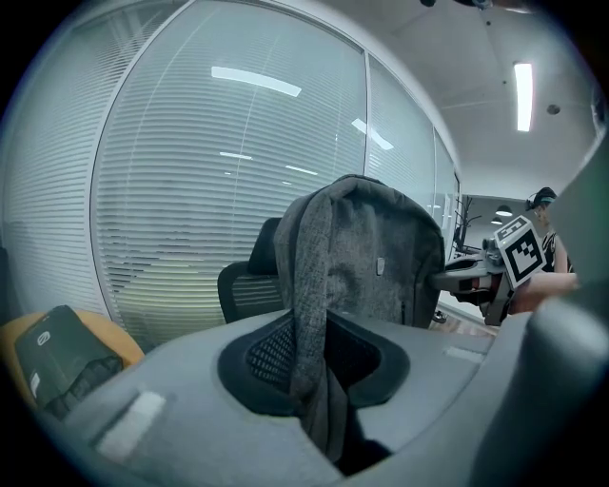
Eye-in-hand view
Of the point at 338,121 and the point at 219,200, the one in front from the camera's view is the point at 219,200.
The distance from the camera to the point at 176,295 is 0.379 meters.
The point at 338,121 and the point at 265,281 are 0.713 meters apart.
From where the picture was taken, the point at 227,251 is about 0.440 meters away.
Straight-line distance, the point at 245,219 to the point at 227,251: 0.122 meters.
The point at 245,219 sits 0.446 meters from the camera.
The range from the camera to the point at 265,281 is 0.423 meters.
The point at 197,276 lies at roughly 0.407 meters from the camera.
